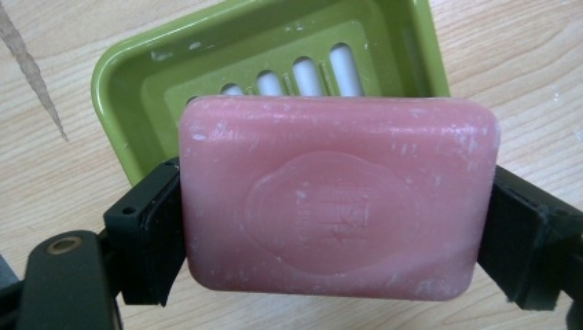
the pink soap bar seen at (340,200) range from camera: 2.8 inches.
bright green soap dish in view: Yes.
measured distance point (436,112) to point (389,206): 0.9 inches.
